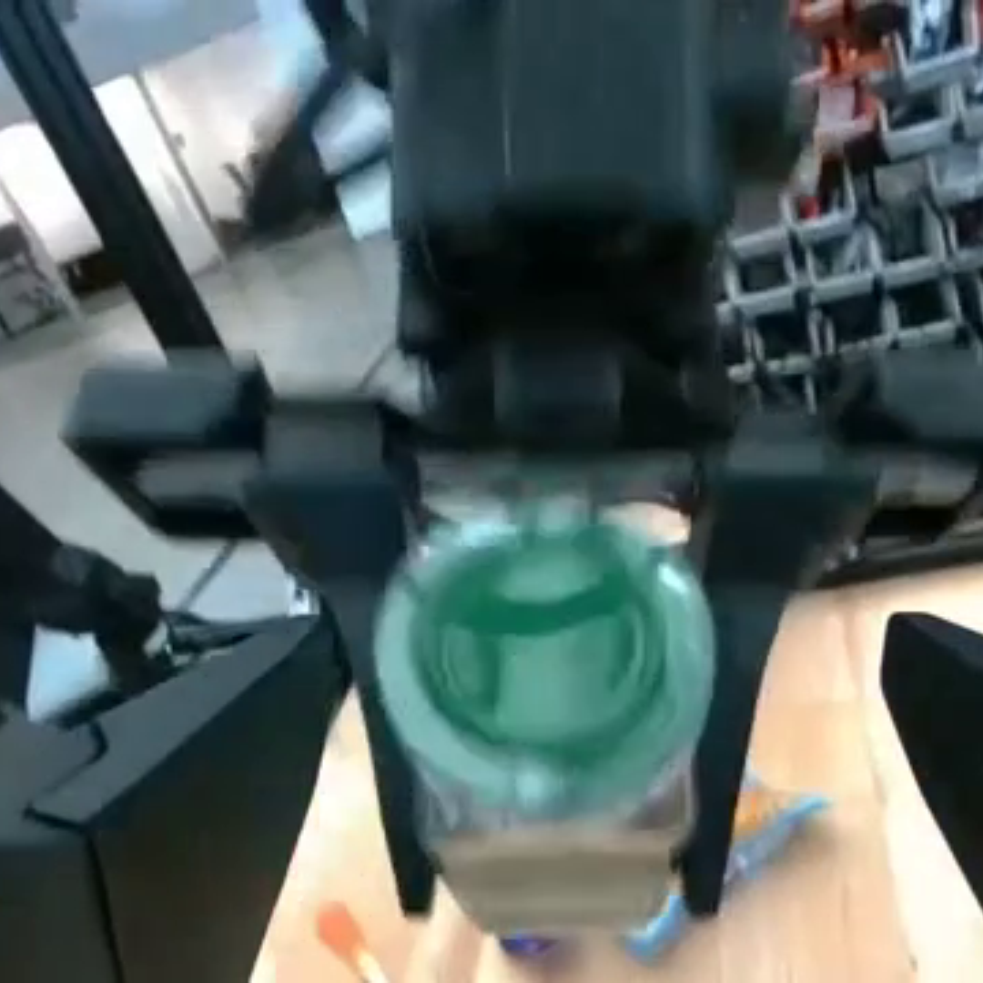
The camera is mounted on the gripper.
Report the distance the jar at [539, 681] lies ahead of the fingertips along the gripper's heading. 0.6 centimeters
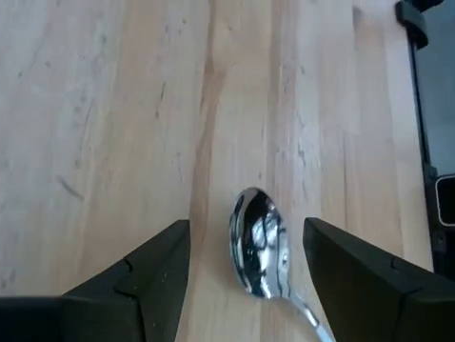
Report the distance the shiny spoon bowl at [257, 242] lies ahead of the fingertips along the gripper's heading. 3.0 centimeters
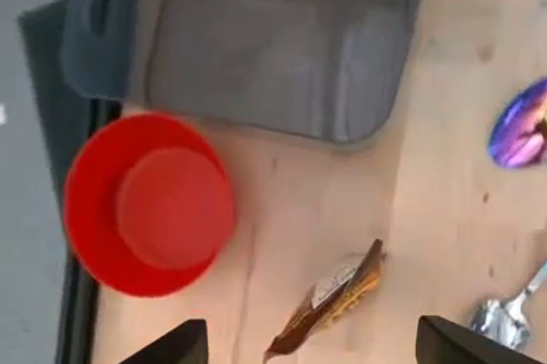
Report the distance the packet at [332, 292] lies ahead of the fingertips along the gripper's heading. 18.9 centimeters
